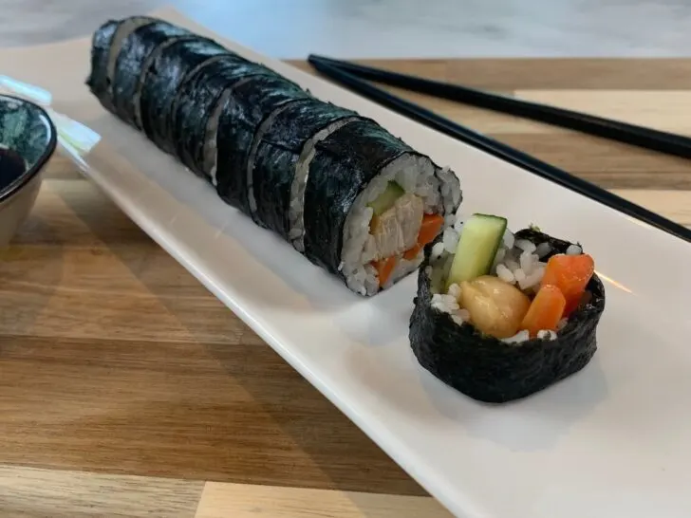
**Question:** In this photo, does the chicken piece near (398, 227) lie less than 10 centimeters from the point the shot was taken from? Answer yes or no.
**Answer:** no

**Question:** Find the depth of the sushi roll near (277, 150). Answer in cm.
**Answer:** 30.1 centimeters

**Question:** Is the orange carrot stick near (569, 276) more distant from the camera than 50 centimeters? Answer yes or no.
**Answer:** no

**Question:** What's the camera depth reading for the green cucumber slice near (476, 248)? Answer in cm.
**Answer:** 26.0 centimeters

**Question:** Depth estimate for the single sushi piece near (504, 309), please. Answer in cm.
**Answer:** 25.2 centimeters

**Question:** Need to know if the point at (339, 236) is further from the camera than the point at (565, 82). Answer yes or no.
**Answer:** no

